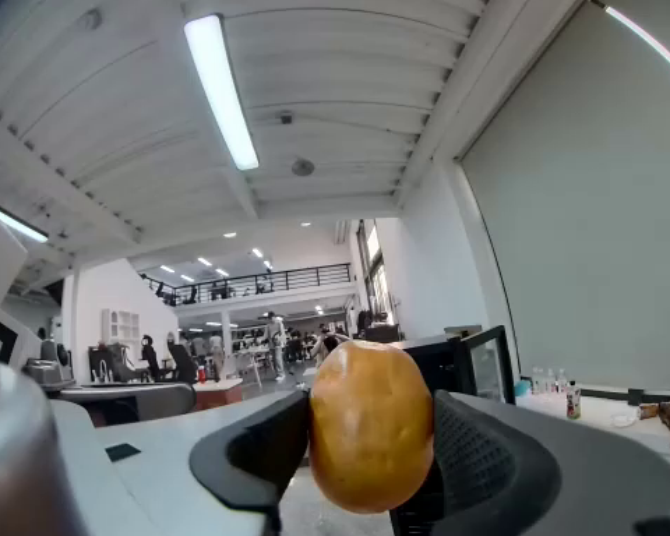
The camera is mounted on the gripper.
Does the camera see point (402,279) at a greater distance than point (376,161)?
Yep
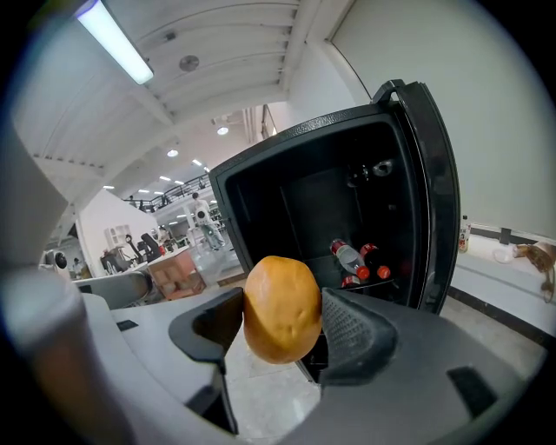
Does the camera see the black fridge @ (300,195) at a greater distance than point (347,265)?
Yep
